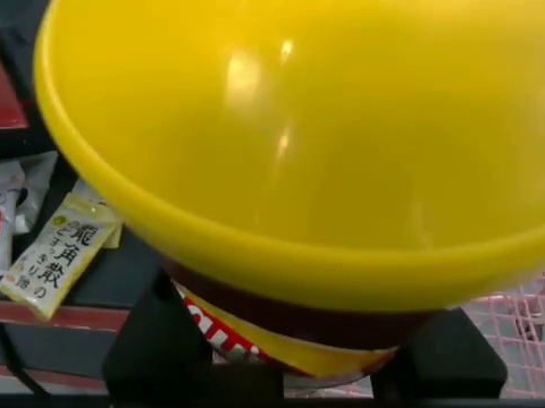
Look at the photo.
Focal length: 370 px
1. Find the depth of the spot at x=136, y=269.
Somewhere near 0.549 m.
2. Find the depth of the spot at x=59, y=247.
Somewhere near 0.559 m.
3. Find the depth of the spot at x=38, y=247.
Somewhere near 0.565 m.
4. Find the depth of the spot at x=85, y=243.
Somewhere near 0.558 m.
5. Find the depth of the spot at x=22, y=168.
Somewhere near 0.642 m.
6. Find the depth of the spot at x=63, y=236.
Somewhere near 0.572 m.
